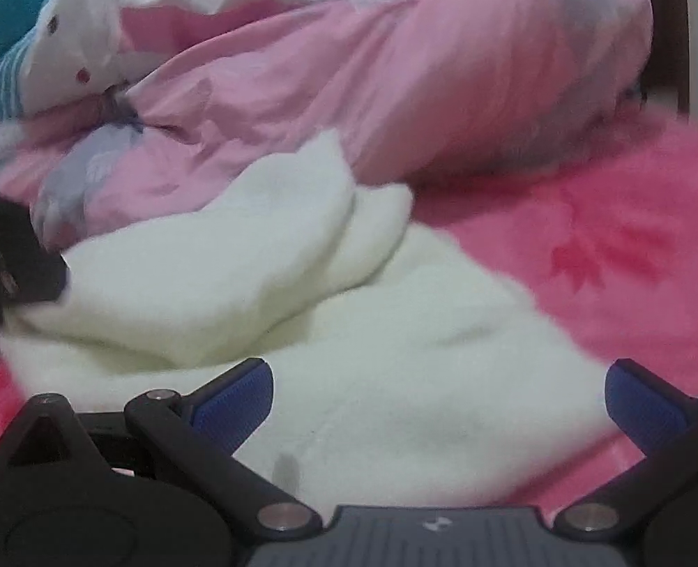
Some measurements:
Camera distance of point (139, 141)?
56.5 centimeters
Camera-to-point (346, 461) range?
16.7 centimeters
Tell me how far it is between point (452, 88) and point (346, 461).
32.6 centimeters
